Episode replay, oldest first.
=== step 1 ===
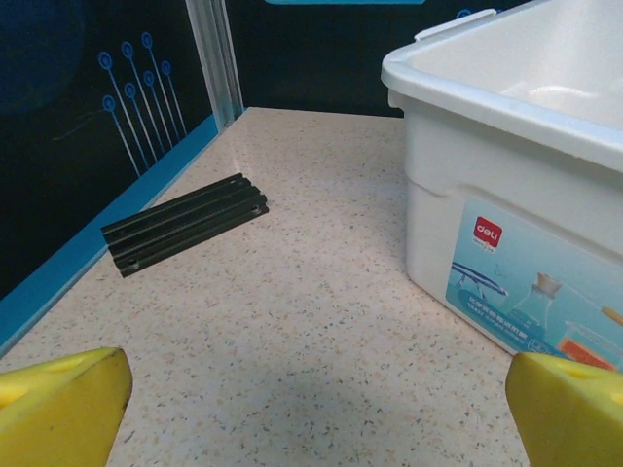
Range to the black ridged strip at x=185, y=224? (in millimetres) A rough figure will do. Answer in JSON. {"answer_mm": 364}
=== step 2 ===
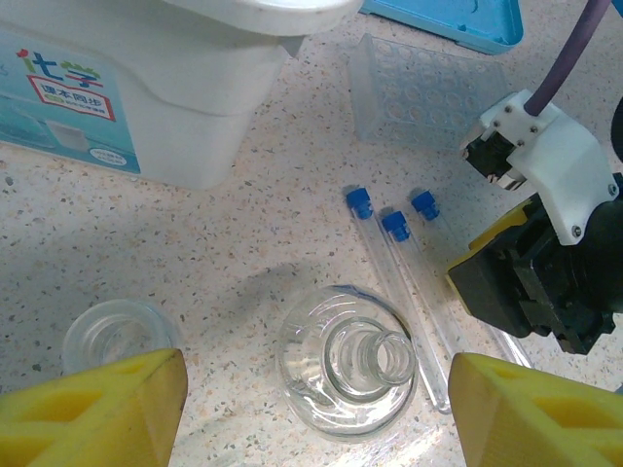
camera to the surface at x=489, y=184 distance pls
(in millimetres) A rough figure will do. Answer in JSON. {"answer_mm": 329}
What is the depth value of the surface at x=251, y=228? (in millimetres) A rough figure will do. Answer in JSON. {"answer_mm": 248}
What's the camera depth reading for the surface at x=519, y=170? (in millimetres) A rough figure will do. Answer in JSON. {"answer_mm": 177}
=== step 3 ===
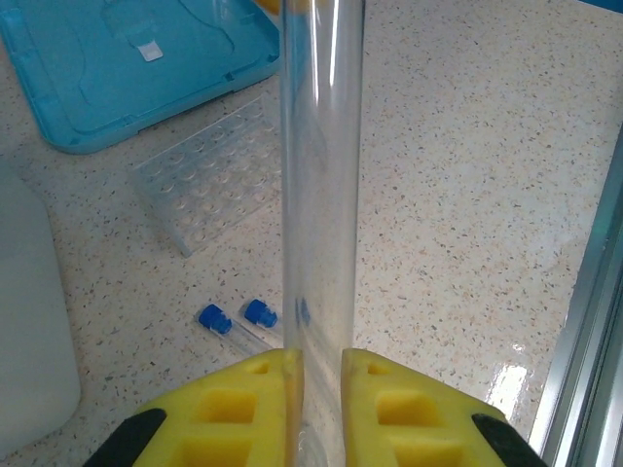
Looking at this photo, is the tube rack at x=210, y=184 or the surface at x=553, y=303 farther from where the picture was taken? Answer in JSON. {"answer": "tube rack at x=210, y=184"}
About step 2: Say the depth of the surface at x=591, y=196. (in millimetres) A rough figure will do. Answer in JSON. {"answer_mm": 178}
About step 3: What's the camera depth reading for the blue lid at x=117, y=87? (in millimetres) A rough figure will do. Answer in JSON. {"answer_mm": 366}
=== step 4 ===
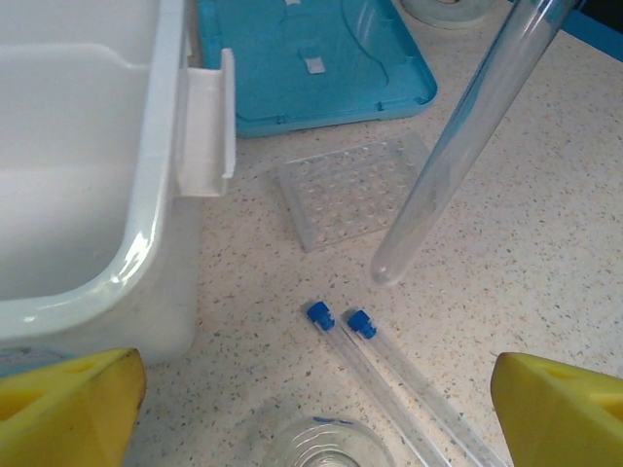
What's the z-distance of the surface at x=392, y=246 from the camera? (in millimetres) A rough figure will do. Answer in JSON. {"answer_mm": 320}
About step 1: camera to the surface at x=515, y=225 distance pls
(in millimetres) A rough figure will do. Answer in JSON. {"answer_mm": 190}
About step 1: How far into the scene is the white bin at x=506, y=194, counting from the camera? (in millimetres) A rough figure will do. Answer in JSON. {"answer_mm": 184}
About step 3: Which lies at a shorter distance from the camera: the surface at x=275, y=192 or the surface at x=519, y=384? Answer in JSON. {"answer": "surface at x=519, y=384"}
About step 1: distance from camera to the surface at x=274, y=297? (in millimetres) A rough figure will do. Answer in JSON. {"answer_mm": 308}
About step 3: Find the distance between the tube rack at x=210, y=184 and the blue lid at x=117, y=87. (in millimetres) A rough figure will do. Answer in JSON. {"answer_mm": 151}
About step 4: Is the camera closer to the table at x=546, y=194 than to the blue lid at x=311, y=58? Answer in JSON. {"answer": true}
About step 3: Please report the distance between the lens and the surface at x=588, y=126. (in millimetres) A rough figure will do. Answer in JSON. {"answer_mm": 347}
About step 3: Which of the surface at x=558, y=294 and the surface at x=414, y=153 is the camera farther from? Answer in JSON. {"answer": "surface at x=414, y=153"}
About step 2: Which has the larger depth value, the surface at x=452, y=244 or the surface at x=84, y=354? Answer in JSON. {"answer": "surface at x=452, y=244"}
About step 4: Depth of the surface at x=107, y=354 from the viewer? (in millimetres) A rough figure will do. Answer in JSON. {"answer_mm": 85}
